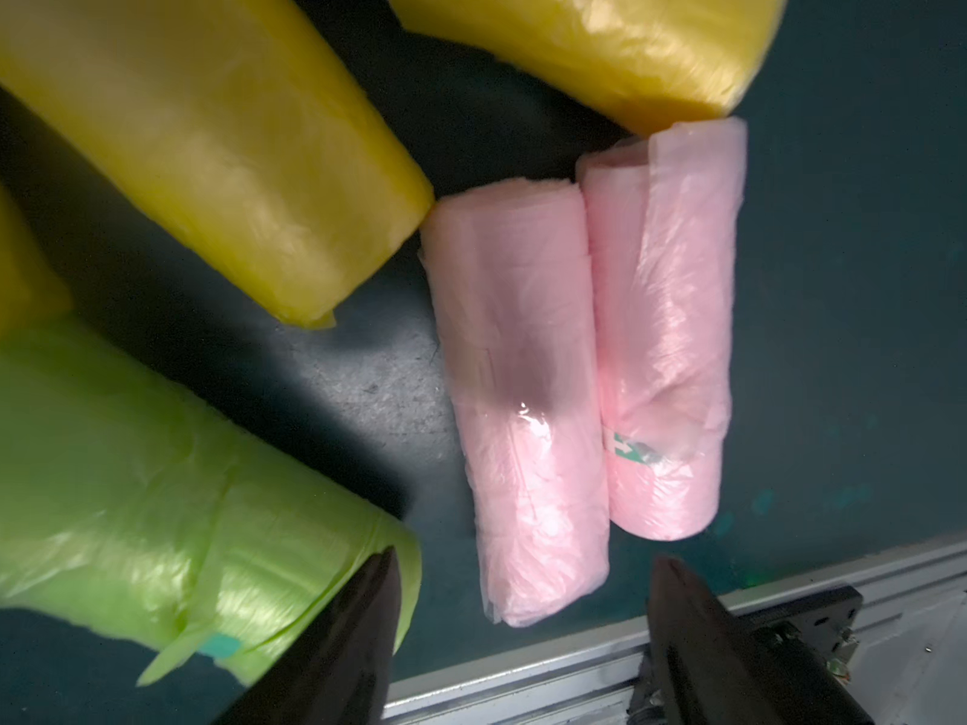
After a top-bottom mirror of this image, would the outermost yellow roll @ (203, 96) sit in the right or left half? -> Left
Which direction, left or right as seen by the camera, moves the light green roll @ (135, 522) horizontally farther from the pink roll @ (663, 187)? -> Left
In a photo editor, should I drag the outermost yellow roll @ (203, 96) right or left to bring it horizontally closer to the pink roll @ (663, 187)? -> Right
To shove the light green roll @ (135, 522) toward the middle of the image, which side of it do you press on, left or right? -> Left
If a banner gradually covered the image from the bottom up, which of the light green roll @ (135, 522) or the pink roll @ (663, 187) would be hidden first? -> The light green roll
